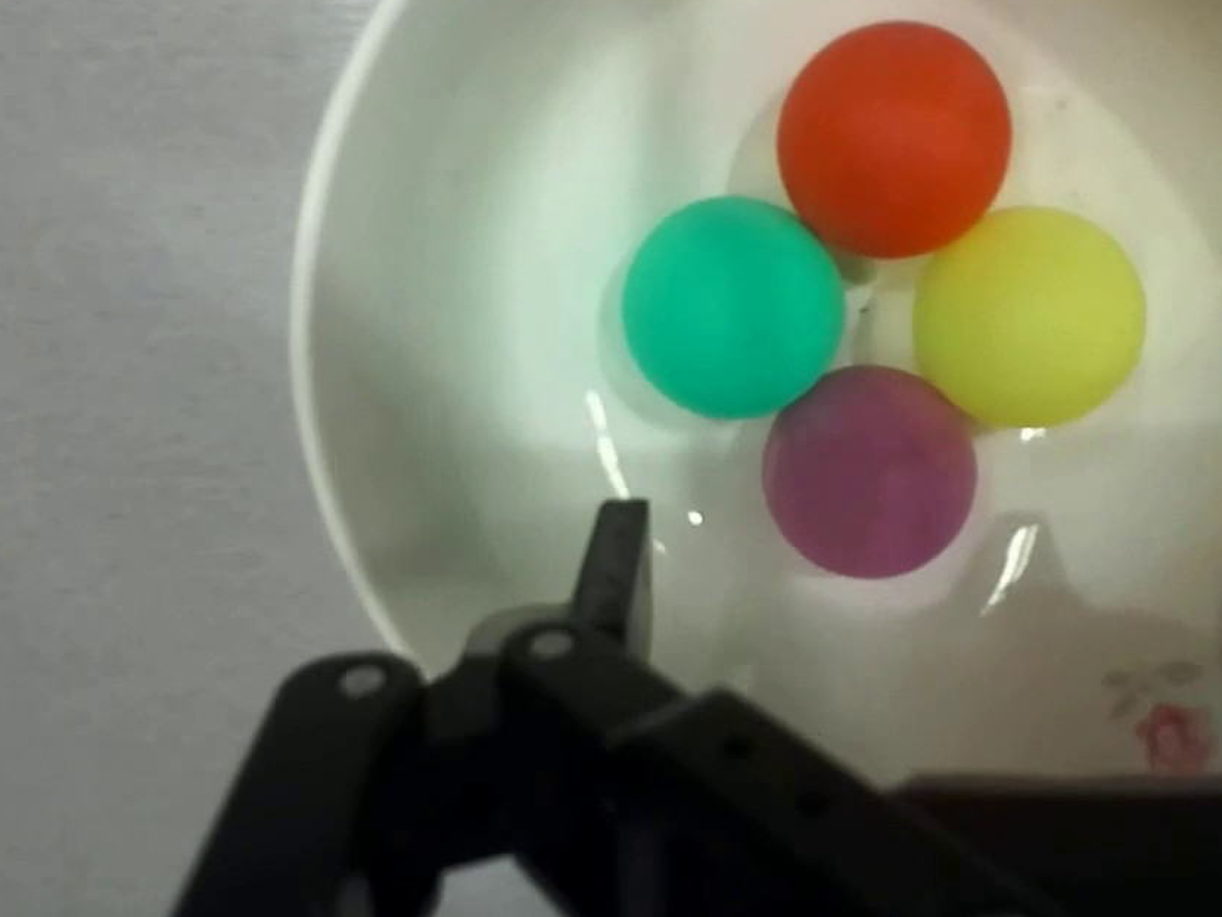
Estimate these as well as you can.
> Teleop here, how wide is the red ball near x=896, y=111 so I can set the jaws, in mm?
38 millimeters
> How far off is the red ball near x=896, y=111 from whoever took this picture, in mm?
Looks like 172 millimeters.
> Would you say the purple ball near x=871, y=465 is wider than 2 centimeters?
yes
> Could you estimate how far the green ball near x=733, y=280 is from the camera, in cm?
The depth is 17.6 centimeters.
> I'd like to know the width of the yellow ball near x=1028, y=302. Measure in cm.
3.8 centimeters wide.
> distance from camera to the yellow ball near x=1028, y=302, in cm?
Roughly 18.1 centimeters from the viewpoint.
